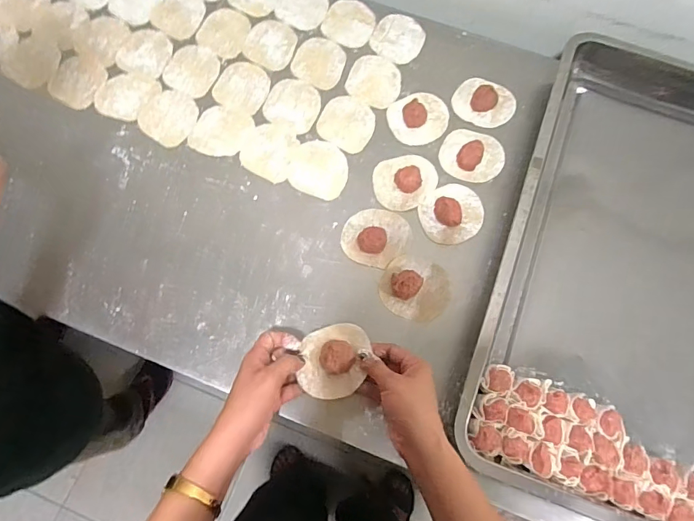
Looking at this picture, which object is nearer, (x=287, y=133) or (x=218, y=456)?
(x=218, y=456)

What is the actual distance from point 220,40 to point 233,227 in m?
0.297

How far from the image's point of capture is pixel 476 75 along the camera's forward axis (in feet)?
2.092

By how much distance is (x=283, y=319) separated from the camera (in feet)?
1.679

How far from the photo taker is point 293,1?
26.44 inches

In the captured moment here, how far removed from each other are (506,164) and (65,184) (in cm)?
57.4

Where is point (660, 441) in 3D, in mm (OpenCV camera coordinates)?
(348, 201, 486)

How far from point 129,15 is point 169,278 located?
414mm

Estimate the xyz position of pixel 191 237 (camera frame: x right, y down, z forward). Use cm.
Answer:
(-19.3, -2.9, 54.6)

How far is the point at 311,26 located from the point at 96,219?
40.8 centimetres

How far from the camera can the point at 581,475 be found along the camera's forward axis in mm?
439

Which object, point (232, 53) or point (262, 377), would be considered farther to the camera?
point (232, 53)

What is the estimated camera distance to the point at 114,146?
1.901 ft

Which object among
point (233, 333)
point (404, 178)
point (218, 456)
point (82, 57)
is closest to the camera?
point (218, 456)

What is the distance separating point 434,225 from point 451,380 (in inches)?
7.48

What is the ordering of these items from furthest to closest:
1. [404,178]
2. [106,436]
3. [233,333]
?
[106,436] → [404,178] → [233,333]

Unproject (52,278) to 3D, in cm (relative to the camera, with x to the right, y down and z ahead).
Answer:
(-36.2, 2.3, 53.9)

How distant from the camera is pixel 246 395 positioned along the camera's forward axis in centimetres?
39.5

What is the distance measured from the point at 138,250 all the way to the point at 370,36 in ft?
1.464

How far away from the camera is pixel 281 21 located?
660 millimetres

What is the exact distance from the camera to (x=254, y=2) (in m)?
0.668

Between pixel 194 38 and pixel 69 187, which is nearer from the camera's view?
pixel 69 187

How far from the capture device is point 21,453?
2.153ft
